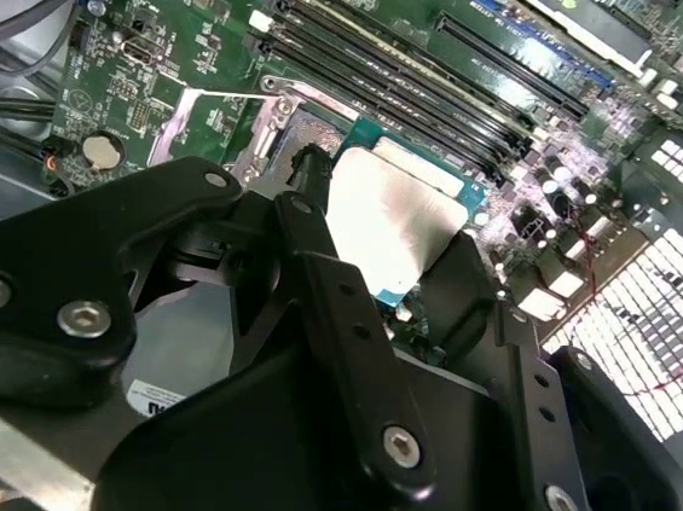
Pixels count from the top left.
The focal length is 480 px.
Could you estimate how far the spot at (13, 28) is from the camera? [cm] Leave out the unit.
18.5
What is the distance between the spot at (273, 388) and the spot at (183, 0), measured point to point? [cm] Leave out the unit.
21.7
Does the spot at (117, 329) or the spot at (308, 73) sit farther from the camera?
spot at (308, 73)
Next: the spot at (183, 0) or the spot at (273, 388), which is closer to the camera?
spot at (273, 388)
Tell me the distance from the camera to the spot at (143, 370). [cm] Leave out the unit.
23.0
What is the direct line distance between the spot at (117, 329) and the spot at (308, 73)? [cm] Leave out the unit.
20.2
